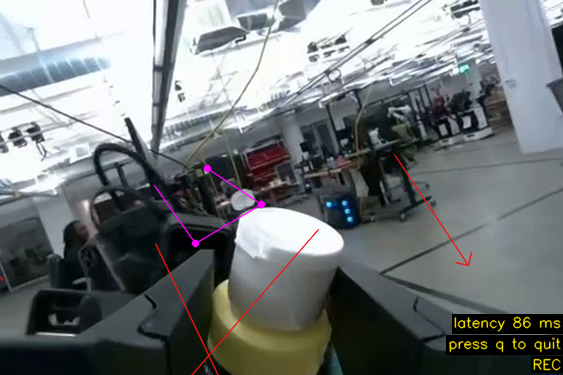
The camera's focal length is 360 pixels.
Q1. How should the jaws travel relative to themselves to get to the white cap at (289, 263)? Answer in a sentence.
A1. The fingertips will meet the white cap at (289, 263) after a gripper-frame move of 0 inches to the right, 1 inch up and 1 inch back.

